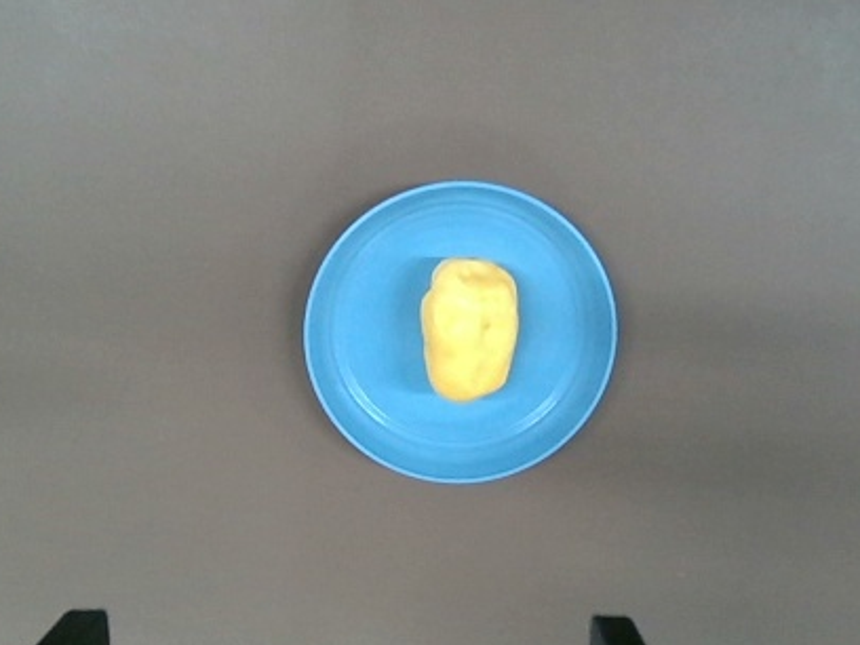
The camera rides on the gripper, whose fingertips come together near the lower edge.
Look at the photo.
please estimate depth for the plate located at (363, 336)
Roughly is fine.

21 in

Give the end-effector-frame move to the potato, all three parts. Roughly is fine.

Right by 2 in / up by 1 in / forward by 13 in

